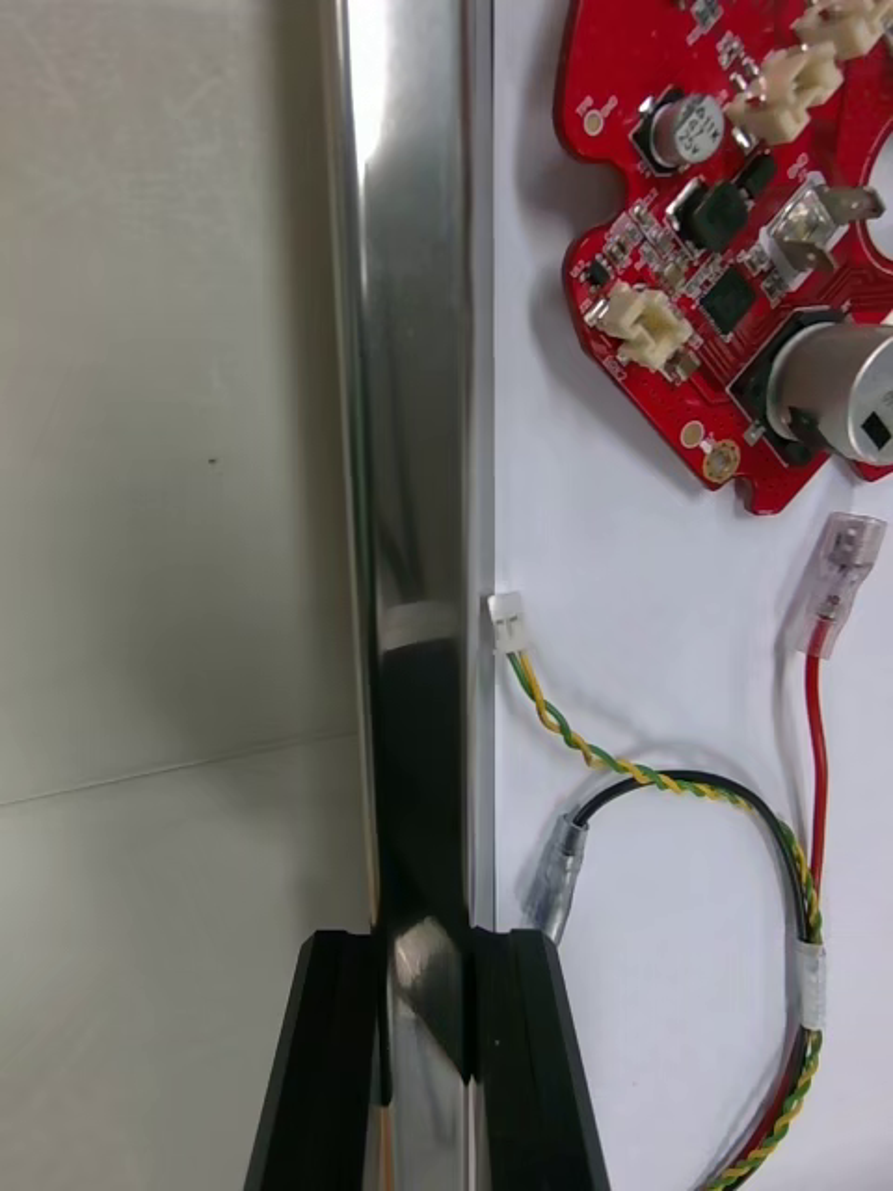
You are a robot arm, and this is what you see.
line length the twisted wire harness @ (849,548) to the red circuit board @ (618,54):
3 inches
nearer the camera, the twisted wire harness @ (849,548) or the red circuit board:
the red circuit board
